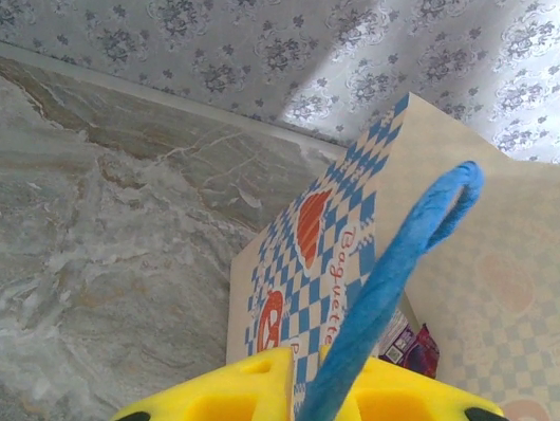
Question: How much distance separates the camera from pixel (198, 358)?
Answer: About 38.5 centimetres

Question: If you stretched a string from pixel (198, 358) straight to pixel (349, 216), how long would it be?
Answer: About 26.0 centimetres

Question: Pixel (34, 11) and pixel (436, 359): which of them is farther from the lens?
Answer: Pixel (34, 11)

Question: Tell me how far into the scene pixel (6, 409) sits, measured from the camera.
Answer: About 32.0 centimetres

